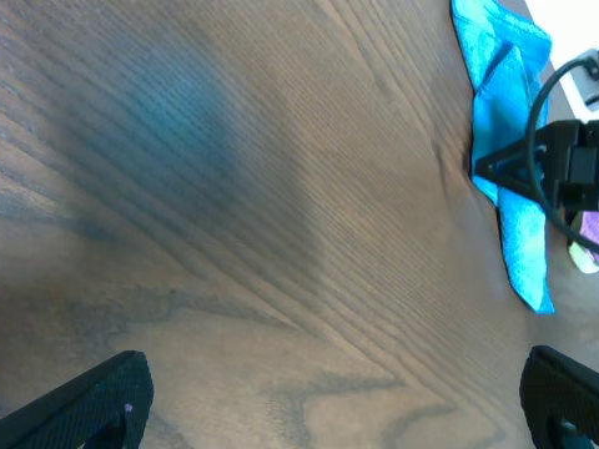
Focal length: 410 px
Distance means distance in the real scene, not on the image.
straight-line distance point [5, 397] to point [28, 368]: 1 centimetre
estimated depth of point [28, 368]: 15 centimetres
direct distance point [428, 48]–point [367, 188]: 16 centimetres
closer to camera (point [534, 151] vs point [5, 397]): point [5, 397]
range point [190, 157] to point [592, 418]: 17 centimetres
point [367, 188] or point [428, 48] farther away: point [428, 48]
